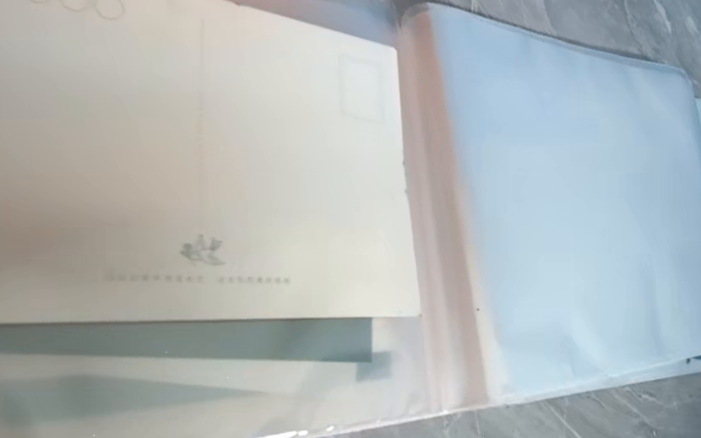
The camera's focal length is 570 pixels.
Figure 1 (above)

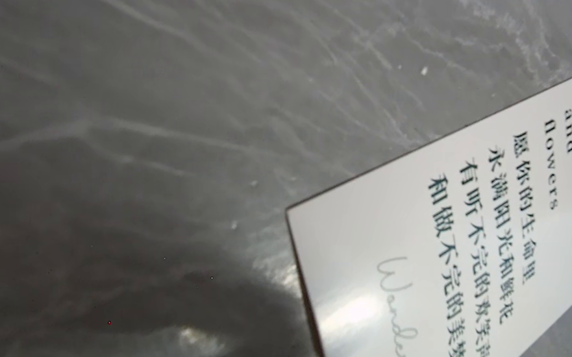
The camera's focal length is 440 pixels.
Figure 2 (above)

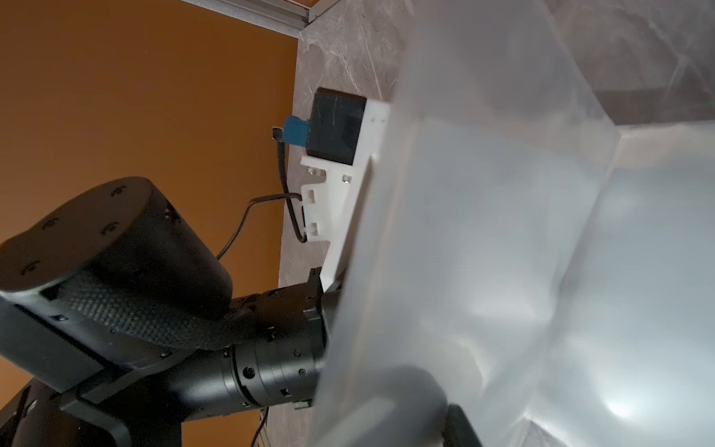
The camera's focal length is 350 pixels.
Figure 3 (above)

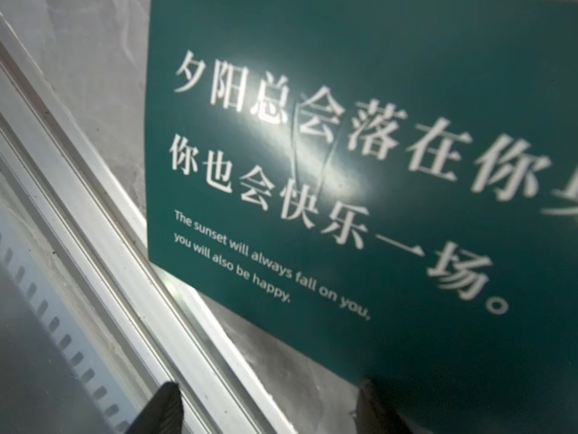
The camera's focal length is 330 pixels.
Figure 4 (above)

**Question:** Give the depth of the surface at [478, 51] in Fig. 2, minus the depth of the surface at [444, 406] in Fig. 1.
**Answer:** -0.077 m

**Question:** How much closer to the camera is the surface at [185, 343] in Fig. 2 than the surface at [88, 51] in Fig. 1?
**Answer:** 0.075 m

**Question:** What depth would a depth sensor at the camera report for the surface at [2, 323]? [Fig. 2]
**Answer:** approximately 0.077 m

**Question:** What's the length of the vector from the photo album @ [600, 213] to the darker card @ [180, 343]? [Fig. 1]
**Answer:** approximately 0.176 m

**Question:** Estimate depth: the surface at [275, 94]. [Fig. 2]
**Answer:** approximately 0.088 m

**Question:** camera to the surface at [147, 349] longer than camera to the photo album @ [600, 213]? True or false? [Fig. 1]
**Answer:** false

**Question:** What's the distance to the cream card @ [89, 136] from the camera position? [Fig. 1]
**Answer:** approximately 0.160 m

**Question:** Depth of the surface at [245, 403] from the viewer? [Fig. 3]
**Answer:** approximately 0.181 m

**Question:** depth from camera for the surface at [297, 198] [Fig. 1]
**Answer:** approximately 0.177 m

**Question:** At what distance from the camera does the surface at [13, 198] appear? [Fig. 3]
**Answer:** approximately 0.528 m

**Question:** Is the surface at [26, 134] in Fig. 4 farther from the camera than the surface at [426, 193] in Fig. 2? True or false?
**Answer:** true

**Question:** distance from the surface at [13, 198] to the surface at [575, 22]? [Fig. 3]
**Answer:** approximately 0.683 m

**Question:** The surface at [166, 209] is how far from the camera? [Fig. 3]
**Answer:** approximately 0.154 m

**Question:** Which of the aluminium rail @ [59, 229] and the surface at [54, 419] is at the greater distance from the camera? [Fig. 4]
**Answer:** the surface at [54, 419]

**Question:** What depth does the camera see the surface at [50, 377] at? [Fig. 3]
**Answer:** approximately 0.149 m

